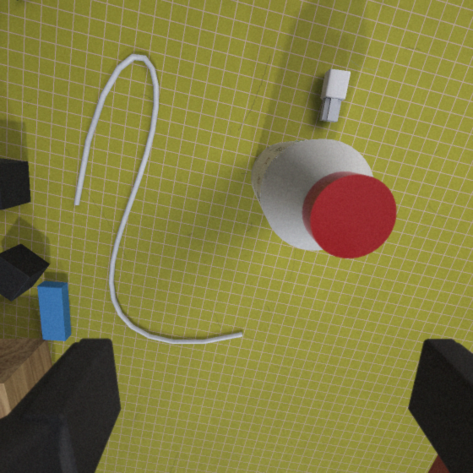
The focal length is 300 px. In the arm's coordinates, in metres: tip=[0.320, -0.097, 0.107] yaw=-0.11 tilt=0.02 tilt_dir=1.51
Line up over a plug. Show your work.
Plug: at (334, 94)
Where the gripper would land: (243, 221)
Error right in the picture: about 0.061 m
Error up in the picture: about 0.096 m
Picture right, in the arm's axes = (cos(yaw), sin(yaw)) = (cos(-0.11), sin(-0.11)) = (0.994, -0.110)
Picture up, in the arm's axes = (-sin(yaw), cos(yaw)) = (0.110, 0.994)
Move = error right * picture right + error up * picture up = 0.061 * (0.994, -0.110) + 0.096 * (0.110, 0.994) = (0.071, 0.089) m
Goal = tip + move = (0.320, -0.097) + (0.071, 0.089) = (0.391, -0.008) m
Distance to move = sqrt(0.071^2 + 0.089^2) = 0.114 m
Lined up to begin with (within 0.02 m)? 0.114 >= 0.02, so no
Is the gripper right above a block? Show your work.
Block: at (19, 271)
Where the gripper would land: (243, 221)
Error right in the picture: about -0.173 m
Error up in the picture: about -0.033 m
Picture right, in the arm's axes = (cos(yaw), sin(yaw)) = (cos(-0.11), sin(-0.11)) = (0.994, -0.110)
Picture up, in the arm's axes = (-sin(yaw), cos(yaw)) = (0.110, 0.994)
Move = error right * picture right + error up * picture up = -0.173 * (0.994, -0.110) + (-0.033) * (0.110, 0.994) = (-0.176, -0.014) m
Goal = tip + move = (0.320, -0.097) + (-0.176, -0.014) = (0.144, -0.111) m
Distance to move = sqrt((-0.176)^2 + (-0.014)^2) = 0.177 m
Lined up (within 0.02 m)? 0.177 >= 0.02, so no
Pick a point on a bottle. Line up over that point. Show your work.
Bottle: at (330, 204)
Where the gripper would land: (243, 221)
Error right in the picture: about 0.024 m
Error up in the picture: about 0.042 m
Picture right, in the arm's axes = (cos(yaw), sin(yaw)) = (cos(-0.11), sin(-0.11)) = (0.994, -0.110)
Picture up, in the arm's axes = (-sin(yaw), cos(yaw)) = (0.110, 0.994)
Move = error right * picture right + error up * picture up = 0.024 * (0.994, -0.110) + 0.042 * (0.110, 0.994) = (0.028, 0.039) m
Goal = tip + move = (0.320, -0.097) + (0.028, 0.039) = (0.348, -0.058) m
Distance to move = sqrt(0.028^2 + 0.039^2) = 0.048 m
Lined up to begin with (within 0.02 m)? 0.048 >= 0.02, so no
